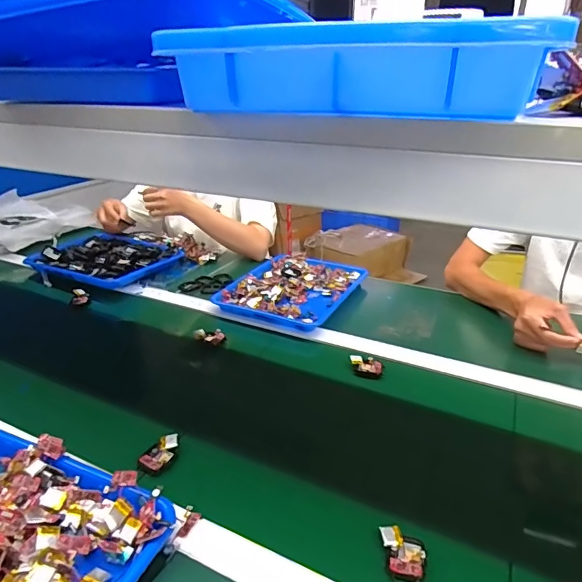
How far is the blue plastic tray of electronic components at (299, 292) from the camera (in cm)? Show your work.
Edge pixels: (211, 301), (367, 274)
True size ≈ 35.7 cm
Apparent size = √((367 - 211)² + (301 - 274)²) = 158 px
Focal length ≈ 450 px
Depth = focal length × true size / apparent size = 450 × 35.7 / 158 = 101.7 cm
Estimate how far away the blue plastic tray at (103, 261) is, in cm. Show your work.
Edge pixels: (23, 262), (183, 252)
True size ≈ 40.6 cm
Apparent size = √((183 - 23)² + (262 - 252)²) = 160 px
Depth = focal length × true size / apparent size = 450 × 40.6 / 160 = 114.2 cm
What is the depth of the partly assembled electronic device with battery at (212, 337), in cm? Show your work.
Edge pixels: (193, 337), (226, 337)
True size ≈ 6.1 cm
Apparent size = 226 - 193 = 33 px
Depth = focal length × true size / apparent size = 450 × 6.1 / 33 = 83.2 cm
